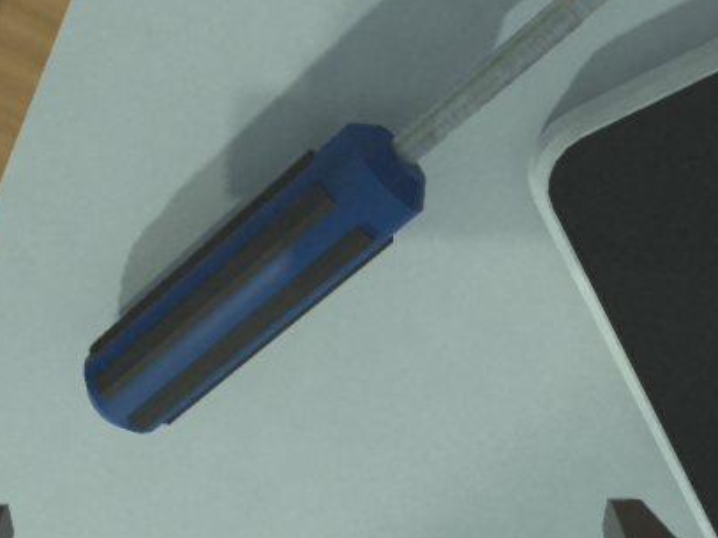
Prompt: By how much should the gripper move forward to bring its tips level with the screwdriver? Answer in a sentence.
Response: The remaining forward travel before the fingers are even with the screwdriver is 4.7 centimetres.

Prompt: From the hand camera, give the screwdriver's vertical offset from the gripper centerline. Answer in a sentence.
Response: In the end effector frame, the vertical misalignment between the approach axis and the screwdriver is 1.0 centimetres up.

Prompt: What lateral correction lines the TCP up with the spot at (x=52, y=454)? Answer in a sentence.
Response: Taken left-right from the claw, the spot at (x=52, y=454) is located 4.9 centimetres to the left.

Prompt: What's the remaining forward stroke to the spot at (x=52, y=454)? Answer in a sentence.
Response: Looking down the gripper's axis, the fingertips are behind the spot at (x=52, y=454) by 6.5 centimetres.

